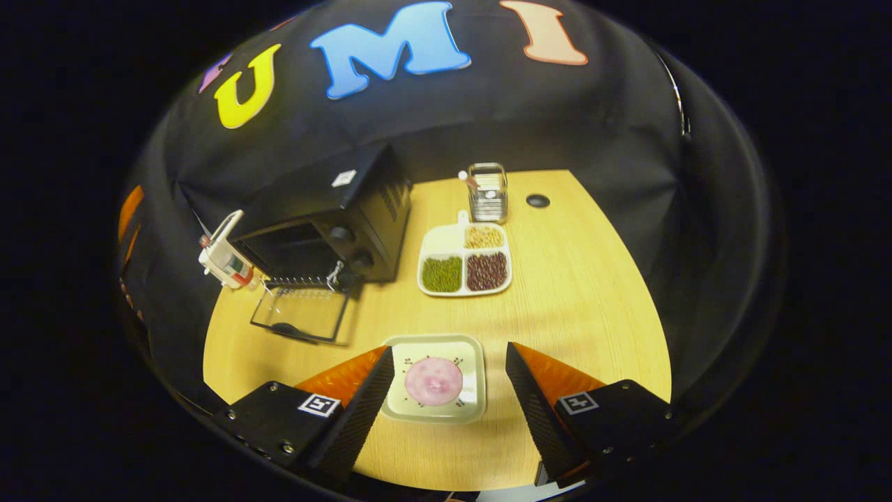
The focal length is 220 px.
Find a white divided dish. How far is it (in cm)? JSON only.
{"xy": [444, 238], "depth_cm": 41.7}
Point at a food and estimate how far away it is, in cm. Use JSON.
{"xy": [435, 374], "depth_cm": 26.0}
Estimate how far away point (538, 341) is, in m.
0.271
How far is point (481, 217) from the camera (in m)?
0.425
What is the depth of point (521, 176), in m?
0.535
